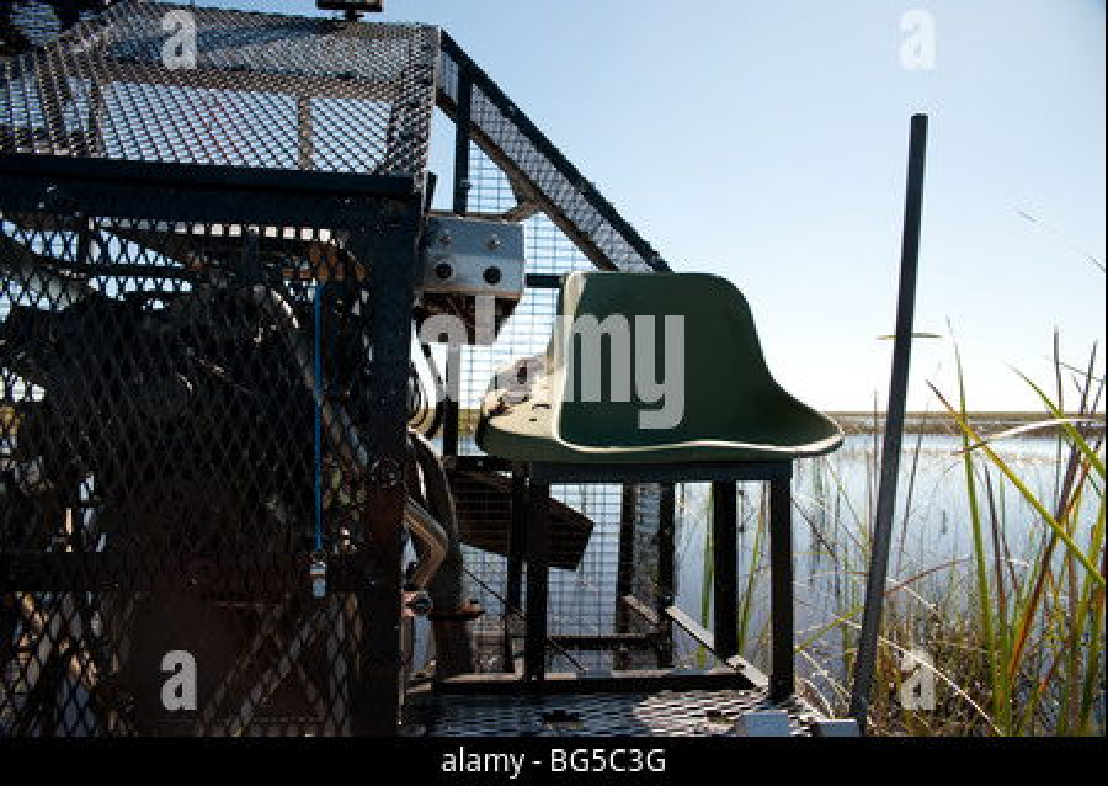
[request] Report the longest visible dimension of the metal pipe located at (890, 427). (Unit: cm) Number only.
[reply] 69.1
